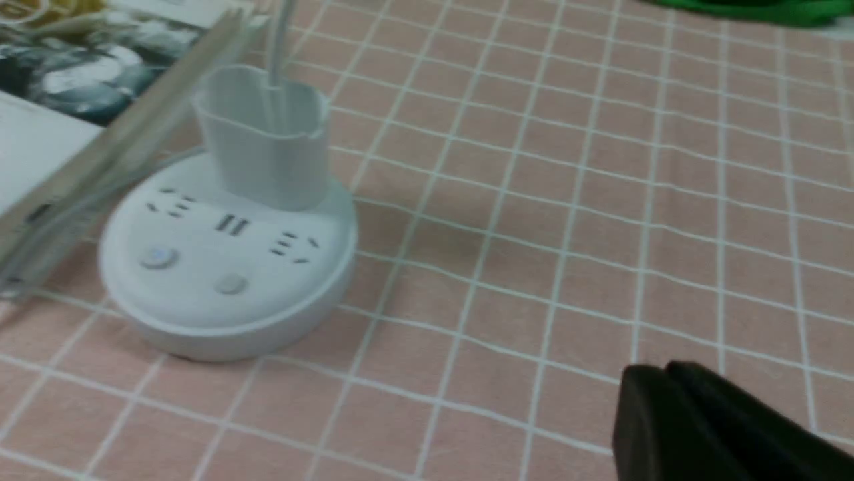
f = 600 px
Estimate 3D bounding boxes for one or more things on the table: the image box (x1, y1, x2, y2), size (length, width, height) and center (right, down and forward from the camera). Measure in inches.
- white round plastic device: [99, 154, 358, 361], [5.1, 4.4, 1.3], [-4.2, 0.5, 13.2] in

